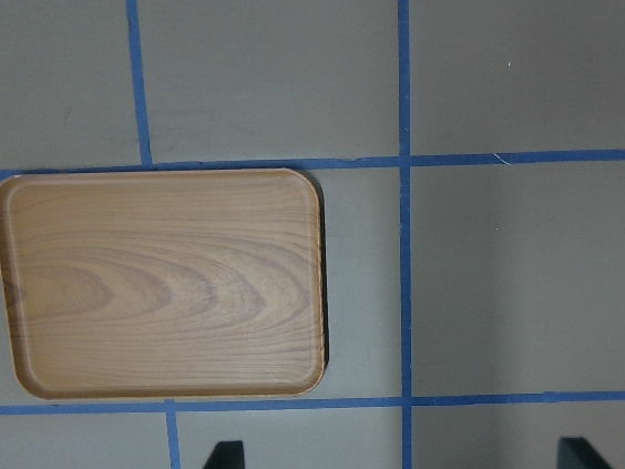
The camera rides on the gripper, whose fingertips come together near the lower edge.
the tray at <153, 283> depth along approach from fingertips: 34.5 cm
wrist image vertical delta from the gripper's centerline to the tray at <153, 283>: up by 0.6 cm
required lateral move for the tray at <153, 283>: left
